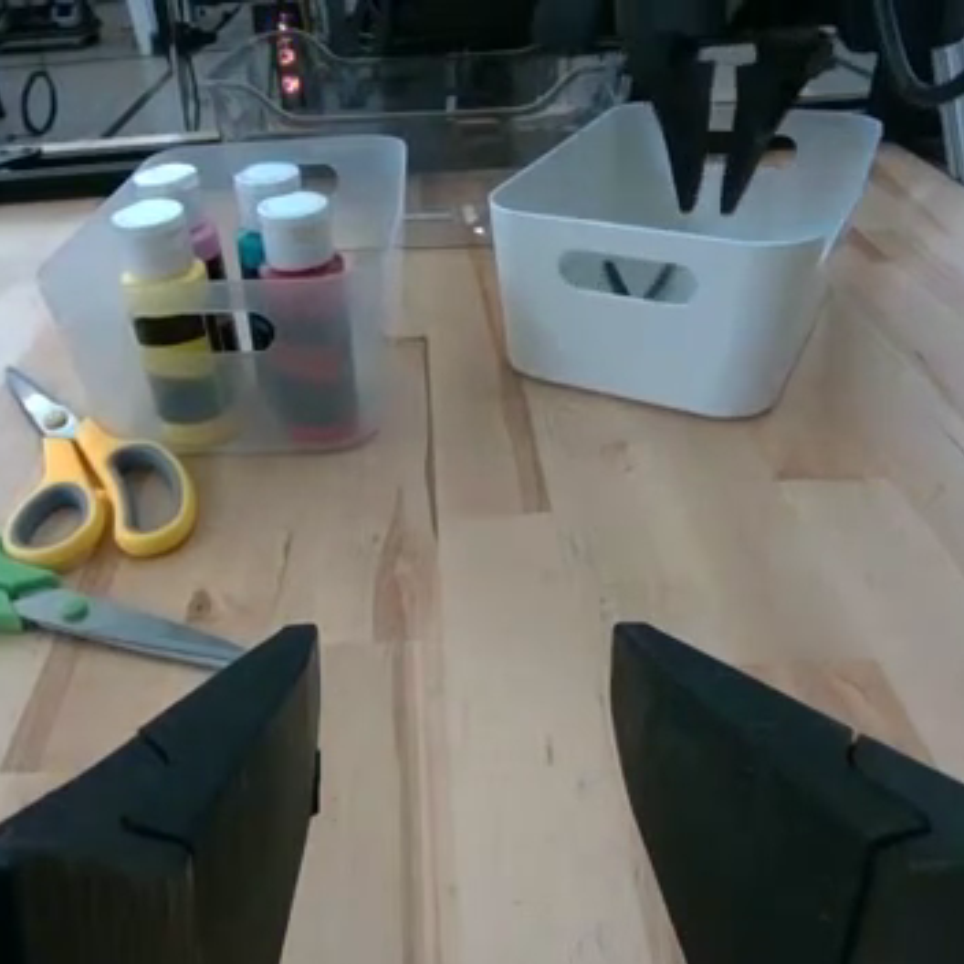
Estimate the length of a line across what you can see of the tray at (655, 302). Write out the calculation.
True size ≈ 13.5 cm
Edge pixels: (488, 203), (826, 275)
Size in pixels = sqrt((826 - 488)^2 + (275 - 203)^2) = 346 px
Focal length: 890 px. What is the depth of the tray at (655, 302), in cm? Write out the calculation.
Distance from the camera = focal length * true size / size in pixels = 890 * 13.5 / 346 = 34.7 cm
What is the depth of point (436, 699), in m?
0.268
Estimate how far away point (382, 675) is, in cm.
27.8
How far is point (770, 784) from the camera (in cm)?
7.0
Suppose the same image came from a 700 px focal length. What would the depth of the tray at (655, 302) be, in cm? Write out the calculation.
Distance from the camera = focal length * true size / size in pixels = 700 * 13.5 / 346 = 27.3 cm
